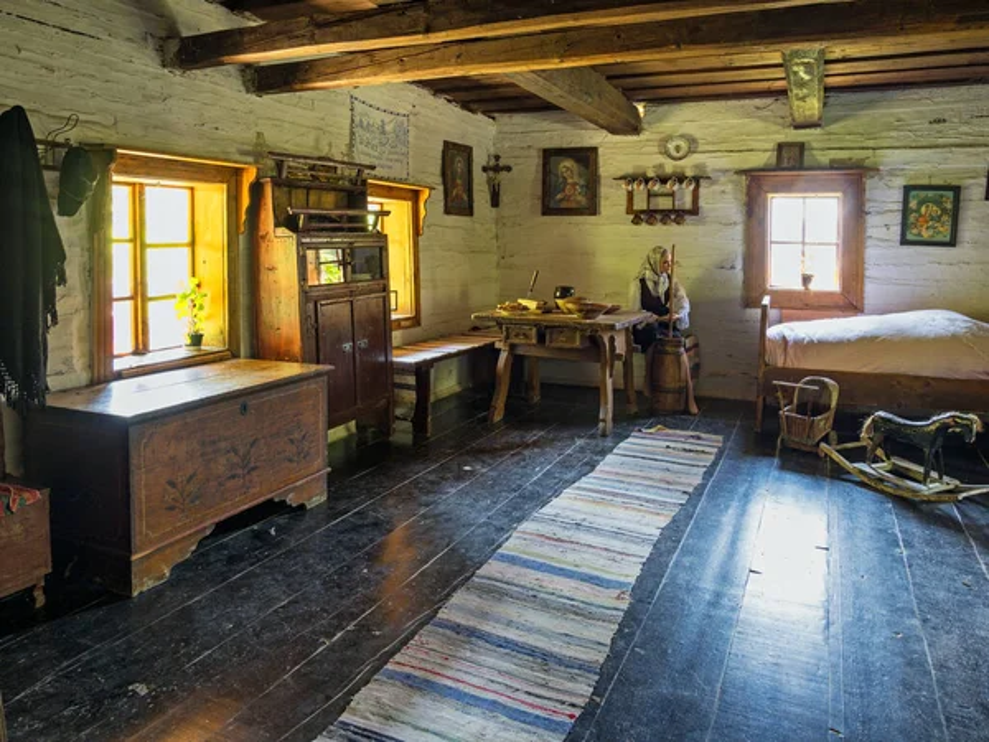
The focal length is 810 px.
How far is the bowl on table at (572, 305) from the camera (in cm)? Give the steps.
Opposite edges: (555, 302), (587, 302)
Real span ≈ 25.8 cm
Span in pixels = 587 − 555 = 32 px
Depth = focal length × real span / span in pixels = 810 × 25.8 / 32 = 653.1 cm
